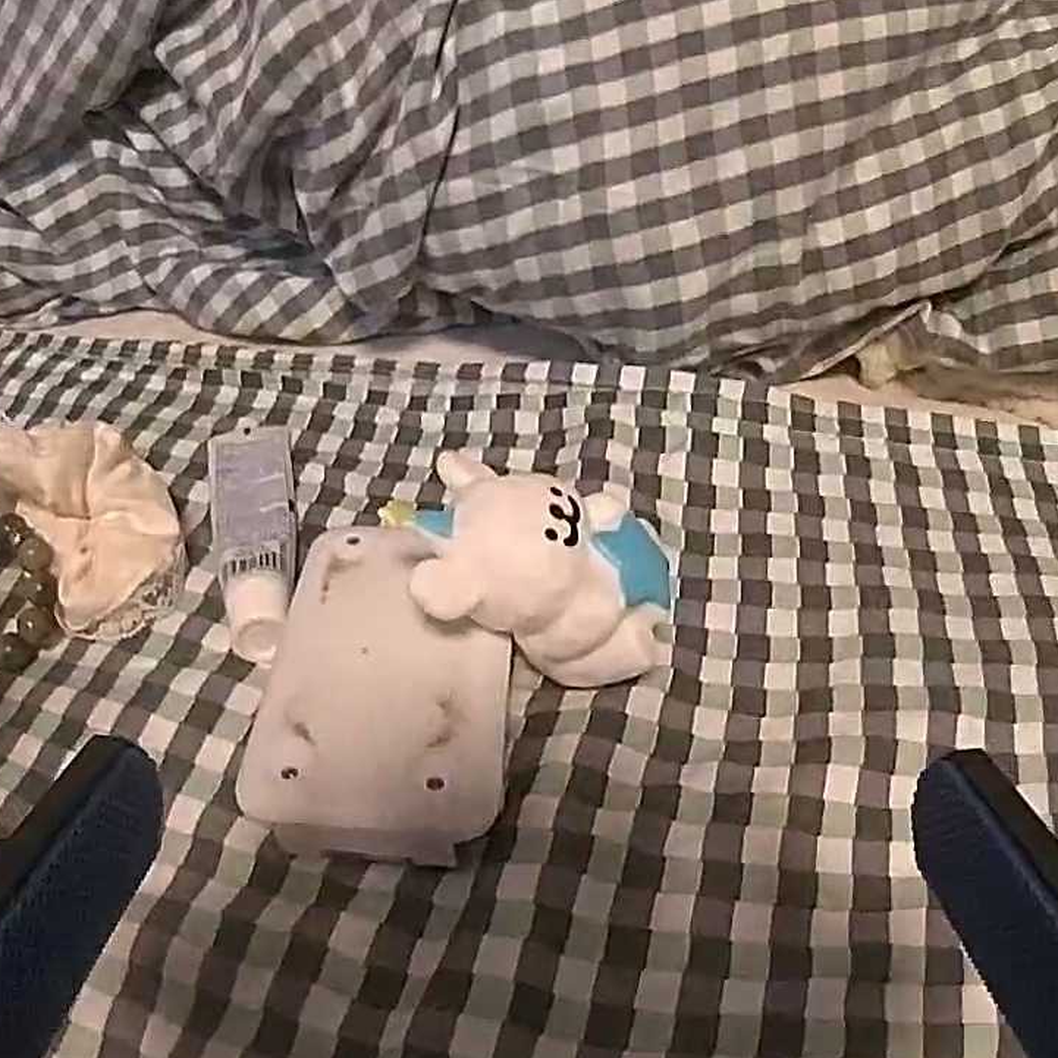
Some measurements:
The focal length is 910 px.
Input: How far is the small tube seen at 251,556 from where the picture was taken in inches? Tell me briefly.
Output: Looks like 10.8 in.
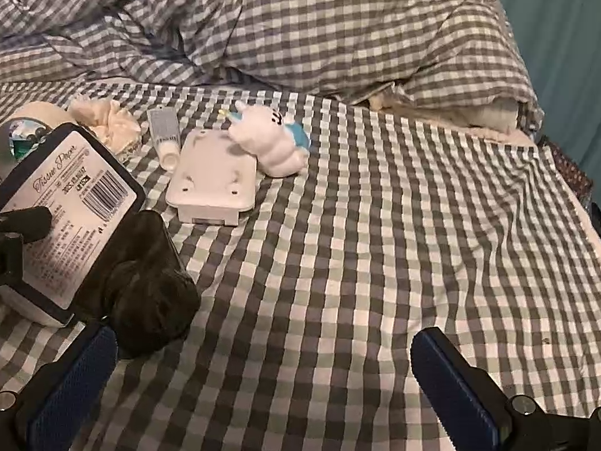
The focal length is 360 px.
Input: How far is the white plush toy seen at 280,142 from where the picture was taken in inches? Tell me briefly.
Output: Looks like 10.7 in.
